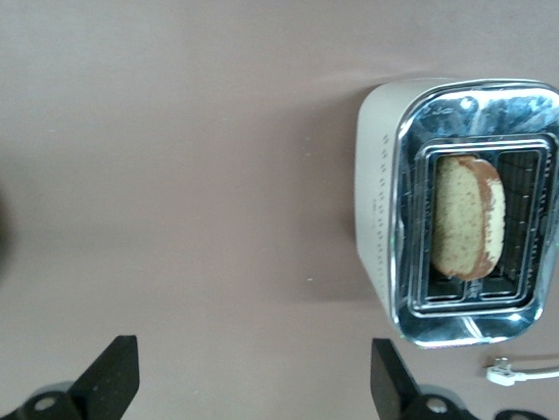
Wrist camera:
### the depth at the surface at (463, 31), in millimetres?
457 millimetres

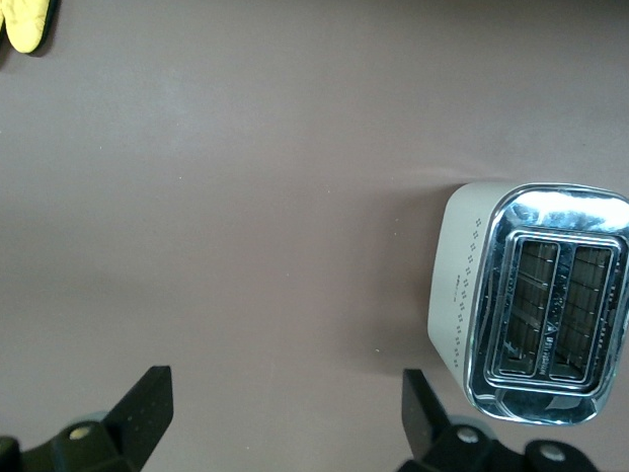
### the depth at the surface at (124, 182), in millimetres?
564 millimetres

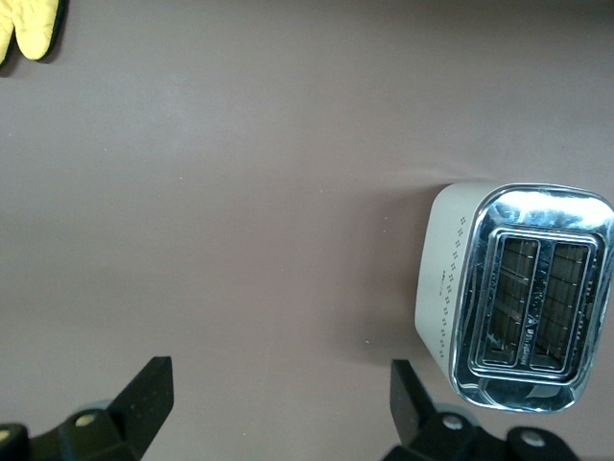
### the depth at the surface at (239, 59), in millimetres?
535 millimetres

